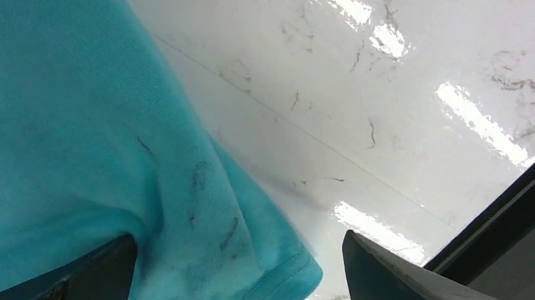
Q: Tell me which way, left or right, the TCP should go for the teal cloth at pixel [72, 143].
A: Left.
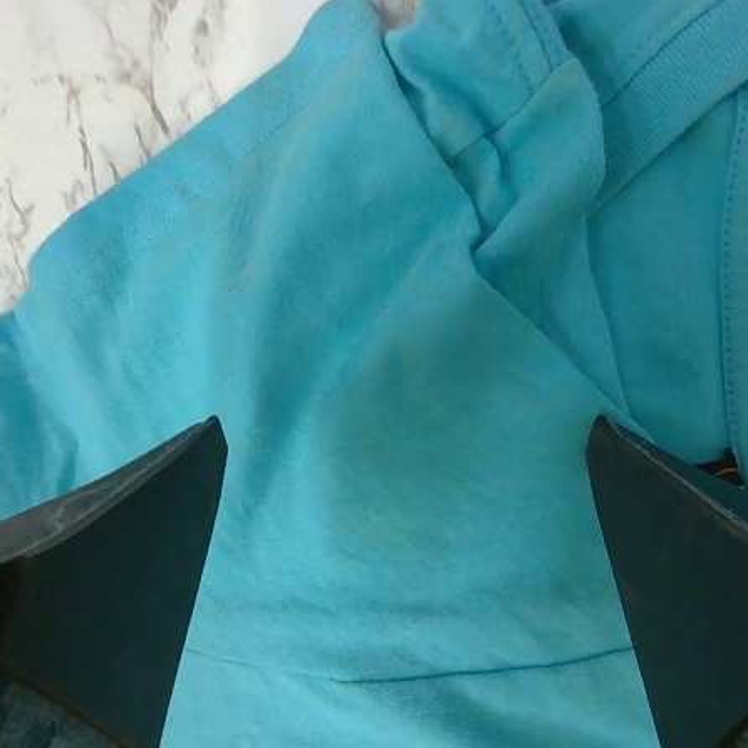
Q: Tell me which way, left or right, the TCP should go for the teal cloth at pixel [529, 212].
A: Right.
